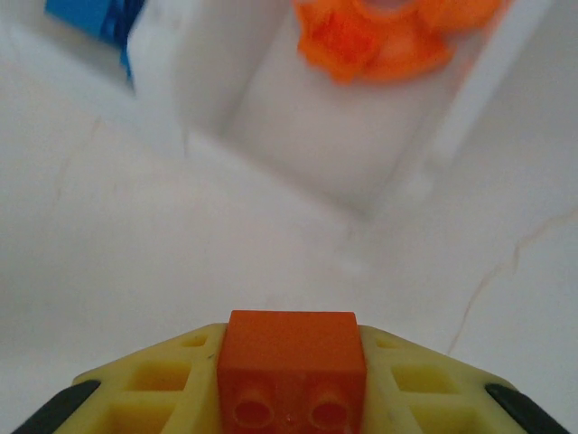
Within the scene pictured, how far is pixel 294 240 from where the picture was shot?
0.210 metres

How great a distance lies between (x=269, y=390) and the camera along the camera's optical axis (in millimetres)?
73

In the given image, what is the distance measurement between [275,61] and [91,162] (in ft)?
0.452

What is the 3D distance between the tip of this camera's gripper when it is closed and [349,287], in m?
0.117

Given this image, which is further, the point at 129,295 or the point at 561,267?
the point at 129,295

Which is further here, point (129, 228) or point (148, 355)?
point (129, 228)

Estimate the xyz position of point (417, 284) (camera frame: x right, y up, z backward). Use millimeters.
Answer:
(73, -38, -198)

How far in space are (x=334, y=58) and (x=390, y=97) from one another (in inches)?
1.53

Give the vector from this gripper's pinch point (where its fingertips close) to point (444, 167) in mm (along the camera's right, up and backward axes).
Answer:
(53, 51, -27)

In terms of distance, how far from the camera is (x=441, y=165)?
121 mm

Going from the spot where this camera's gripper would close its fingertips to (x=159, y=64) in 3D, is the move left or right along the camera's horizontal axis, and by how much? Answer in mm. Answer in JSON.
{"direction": "left", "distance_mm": 52}

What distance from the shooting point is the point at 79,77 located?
0.185 meters

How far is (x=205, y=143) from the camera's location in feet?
0.559

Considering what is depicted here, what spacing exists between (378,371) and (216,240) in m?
0.165

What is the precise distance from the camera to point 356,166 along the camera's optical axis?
20.0cm

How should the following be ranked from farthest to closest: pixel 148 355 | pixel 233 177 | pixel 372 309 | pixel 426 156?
pixel 372 309 → pixel 233 177 → pixel 426 156 → pixel 148 355

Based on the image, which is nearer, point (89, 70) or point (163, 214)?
point (89, 70)

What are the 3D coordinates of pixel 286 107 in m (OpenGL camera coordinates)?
(0.000, 0.064, -0.206)

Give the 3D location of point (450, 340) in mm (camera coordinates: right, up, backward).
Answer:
(91, -68, -196)

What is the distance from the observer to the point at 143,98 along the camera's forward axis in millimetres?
159

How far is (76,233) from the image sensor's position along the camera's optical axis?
0.239 metres

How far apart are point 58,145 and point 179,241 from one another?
110 mm

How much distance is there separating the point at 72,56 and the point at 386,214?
0.179 m

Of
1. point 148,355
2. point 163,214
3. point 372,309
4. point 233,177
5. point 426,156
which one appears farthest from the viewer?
point 163,214

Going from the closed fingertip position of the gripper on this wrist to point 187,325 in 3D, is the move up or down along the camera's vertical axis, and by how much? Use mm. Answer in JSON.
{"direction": "down", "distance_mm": 35}

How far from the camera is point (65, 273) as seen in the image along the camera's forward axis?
0.242 meters

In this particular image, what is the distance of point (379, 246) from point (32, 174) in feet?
0.782
